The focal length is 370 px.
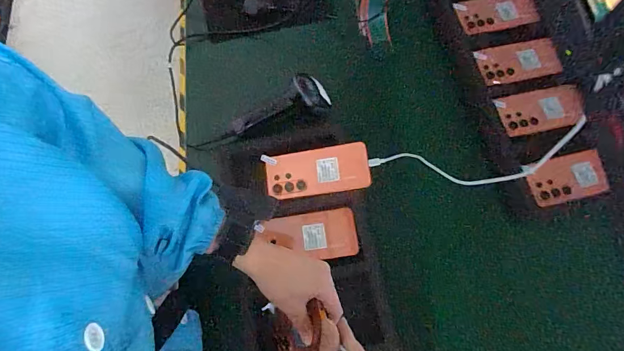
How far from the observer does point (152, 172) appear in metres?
0.38

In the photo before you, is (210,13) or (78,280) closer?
(78,280)

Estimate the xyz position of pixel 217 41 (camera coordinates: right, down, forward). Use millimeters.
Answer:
(-182, -258, 719)

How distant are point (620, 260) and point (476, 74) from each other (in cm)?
37.5

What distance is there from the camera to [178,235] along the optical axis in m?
0.37

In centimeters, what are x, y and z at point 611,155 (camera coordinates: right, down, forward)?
(50.5, -3.4, 63.0)

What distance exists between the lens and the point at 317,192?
0.61 metres

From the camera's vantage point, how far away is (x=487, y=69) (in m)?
0.70

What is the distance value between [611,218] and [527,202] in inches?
4.51

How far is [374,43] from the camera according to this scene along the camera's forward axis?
0.69 m

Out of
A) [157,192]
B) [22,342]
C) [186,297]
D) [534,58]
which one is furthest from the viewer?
[534,58]

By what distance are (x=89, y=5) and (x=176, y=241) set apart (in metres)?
1.79

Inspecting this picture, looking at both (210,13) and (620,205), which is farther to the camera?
(210,13)

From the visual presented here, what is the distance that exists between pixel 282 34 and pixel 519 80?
0.45 metres

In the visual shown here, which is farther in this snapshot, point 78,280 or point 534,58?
point 534,58

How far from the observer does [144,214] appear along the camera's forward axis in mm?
348

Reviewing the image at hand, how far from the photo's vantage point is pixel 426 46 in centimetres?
70.1

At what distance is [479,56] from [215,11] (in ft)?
1.70

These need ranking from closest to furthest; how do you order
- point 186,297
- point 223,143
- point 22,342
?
point 22,342 < point 186,297 < point 223,143

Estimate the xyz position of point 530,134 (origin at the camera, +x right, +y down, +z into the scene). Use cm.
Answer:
(38.3, -7.2, 65.5)

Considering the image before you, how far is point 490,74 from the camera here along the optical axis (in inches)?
27.37

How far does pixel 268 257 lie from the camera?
0.41m

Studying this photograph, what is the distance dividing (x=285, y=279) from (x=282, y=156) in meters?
0.26
